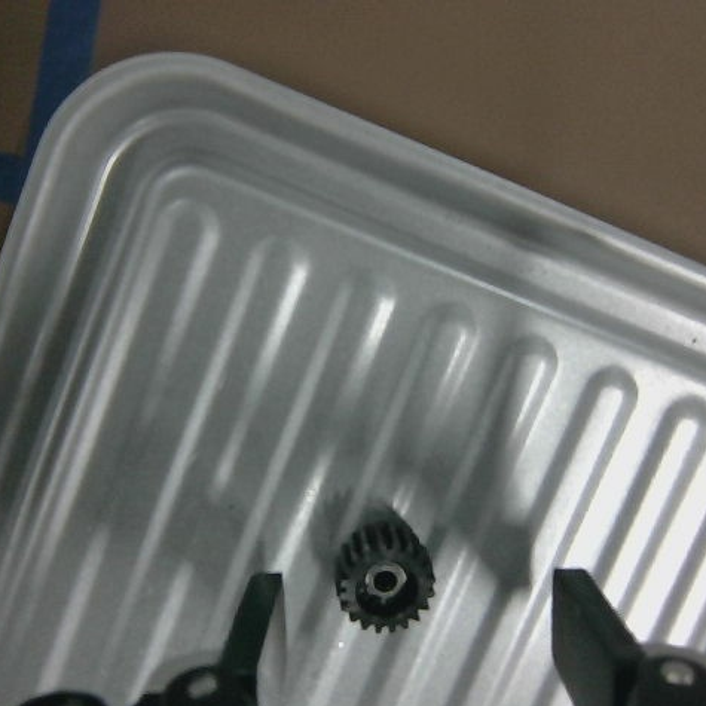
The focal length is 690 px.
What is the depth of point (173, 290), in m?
0.149
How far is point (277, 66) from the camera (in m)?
0.146
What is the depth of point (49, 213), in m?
0.139
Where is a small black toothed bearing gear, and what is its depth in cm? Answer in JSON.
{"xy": [384, 565], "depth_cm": 15.2}
